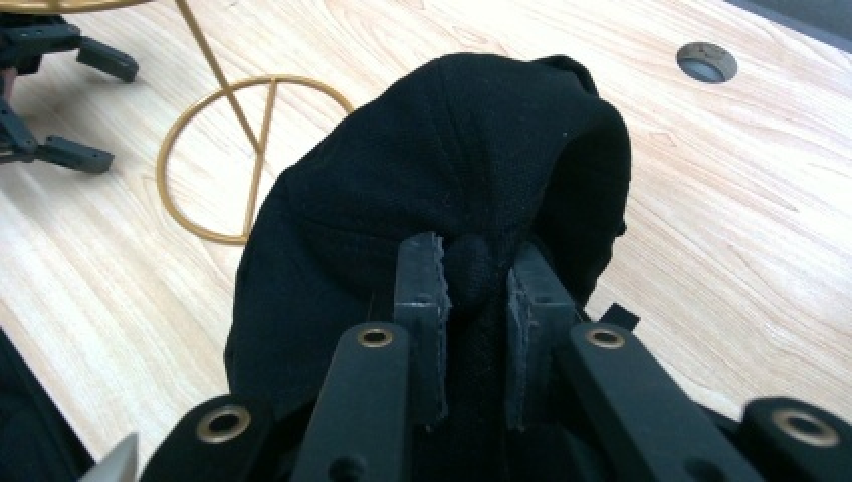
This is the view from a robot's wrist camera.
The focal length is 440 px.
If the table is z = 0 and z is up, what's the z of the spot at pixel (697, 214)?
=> 0.00 metres
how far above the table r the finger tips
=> 0.16 metres
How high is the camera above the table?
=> 0.27 metres
